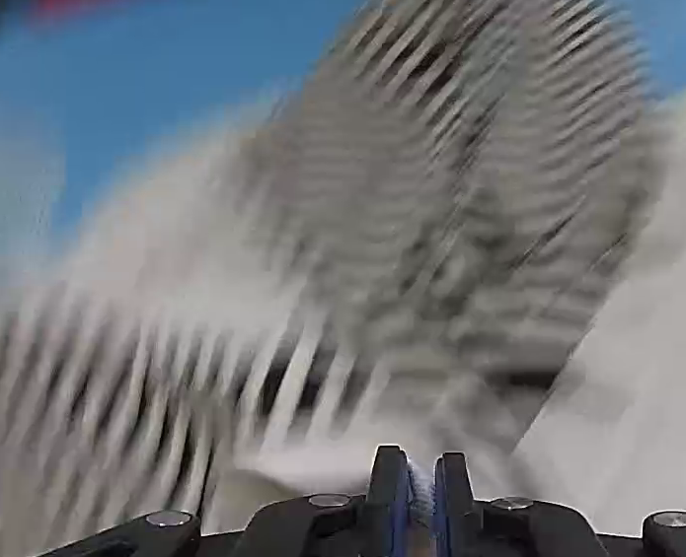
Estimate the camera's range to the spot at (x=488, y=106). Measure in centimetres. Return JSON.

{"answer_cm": 38.2}

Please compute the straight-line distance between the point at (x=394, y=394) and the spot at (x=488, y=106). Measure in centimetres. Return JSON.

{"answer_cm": 17.8}

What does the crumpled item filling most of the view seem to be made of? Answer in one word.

Fabric

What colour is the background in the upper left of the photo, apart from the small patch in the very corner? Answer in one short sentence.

The background there is blue.

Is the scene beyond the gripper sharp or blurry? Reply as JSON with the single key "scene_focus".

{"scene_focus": "blurry"}

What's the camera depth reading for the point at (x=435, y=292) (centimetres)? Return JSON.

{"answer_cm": 31.2}

